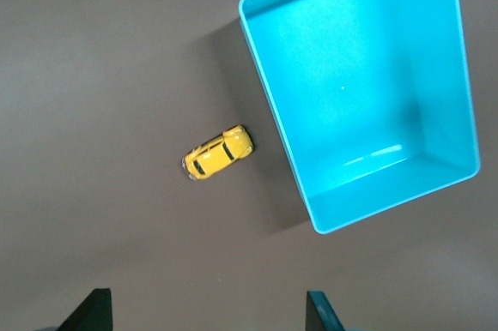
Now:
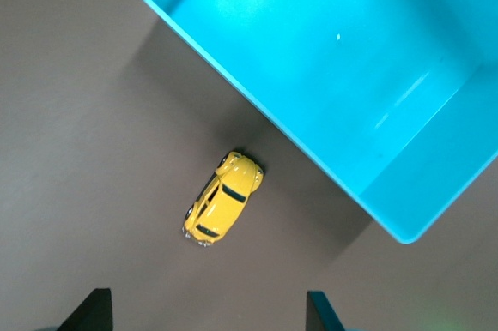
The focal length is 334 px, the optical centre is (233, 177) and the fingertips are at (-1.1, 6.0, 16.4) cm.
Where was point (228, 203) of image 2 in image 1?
[221, 156]
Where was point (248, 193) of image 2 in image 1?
[237, 157]
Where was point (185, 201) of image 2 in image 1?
[193, 142]
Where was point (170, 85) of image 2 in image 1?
[223, 63]
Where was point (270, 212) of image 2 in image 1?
[244, 178]
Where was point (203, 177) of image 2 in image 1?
[213, 132]
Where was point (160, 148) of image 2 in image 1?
[195, 99]
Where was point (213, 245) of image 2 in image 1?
[196, 181]
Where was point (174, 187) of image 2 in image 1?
[191, 129]
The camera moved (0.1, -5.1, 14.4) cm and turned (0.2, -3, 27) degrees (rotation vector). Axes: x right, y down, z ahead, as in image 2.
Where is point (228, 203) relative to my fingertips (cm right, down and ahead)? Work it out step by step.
Match in image 1: (221, 156)
Lens distortion: small
With the camera's turn undone = (221, 156) rotated by (-0.2, 3, -27) degrees = (230, 161)
Disparity in y = 161 − 203 = -42 px
Pixels from centre = 161 − 177 = -16 px
Depth = (focal length × move down − pixels from centre × move ahead) ÷ disparity = (334 × (-5.1) − (-16) × 14.4) ÷ (-42) = (-1703.4 − (-230.4)) ÷ (-42) = -1473 ÷ (-42) = 35.1 cm
Right of the camera = (x − centre x) × depth ÷ focal length = (228 − 233) × 35.1 ÷ 334 = -0.5 cm
Down from the camera = (y − centre y) × depth ÷ focal length = (203 − 177) × 35.1 ÷ 334 = 2.7 cm
From the fingertips = (right, down, depth) − fingertips = (-0.5, 2.7, 35.1) − (-1.1, 6.0, 16.4) = (0.6, -3.3, 18.7) cm
Is that point where the fingertips would close? no
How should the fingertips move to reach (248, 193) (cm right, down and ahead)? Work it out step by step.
Match in image 1: (237, 157)
Lens distortion: small
With the camera's turn undone = (237, 157) rotated by (-0.2, 3, -27) degrees = (245, 154)
Disparity in y = 154 − 193 = -39 px
Pixels from centre = 154 − 177 = -23 px
Depth = (focal length × move down − pixels from centre × move ahead) ÷ disparity = (334 × (-5.1) − (-23) × 14.4) ÷ (-39) = (-1703.4 − (-331.2)) ÷ (-39) = -1372.2 ÷ (-39) = 35.2 cm
Right of the camera = (x − centre x) × depth ÷ focal length = (248 − 233) × 35.2 ÷ 334 = 1.6 cm
Down from the camera = (y − centre y) × depth ÷ focal length = (193 − 177) × 35.2 ÷ 334 = 1.7 cm
From the fingertips = (right, down, depth) − fingertips = (1.6, 1.7, 35.2) − (-1.1, 6.0, 16.4) = (2.7, -4.3, 18.8) cm
Is that point where the fingertips would close? no
